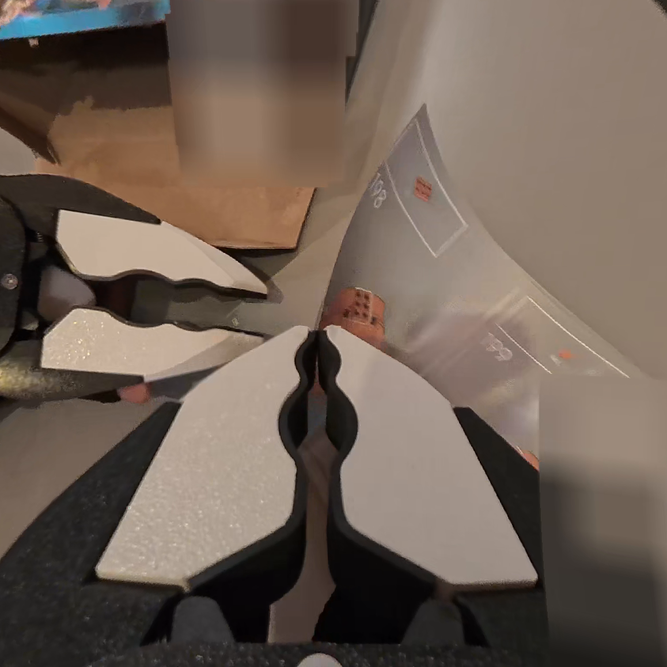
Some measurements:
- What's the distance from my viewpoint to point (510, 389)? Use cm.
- 19.1 cm
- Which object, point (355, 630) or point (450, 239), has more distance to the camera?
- point (450, 239)
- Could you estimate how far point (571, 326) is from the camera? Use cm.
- 19.4 cm
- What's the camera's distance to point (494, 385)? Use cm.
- 19.4 cm
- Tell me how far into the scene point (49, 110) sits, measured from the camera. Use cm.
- 37.8 cm
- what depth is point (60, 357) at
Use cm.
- 18.8 cm
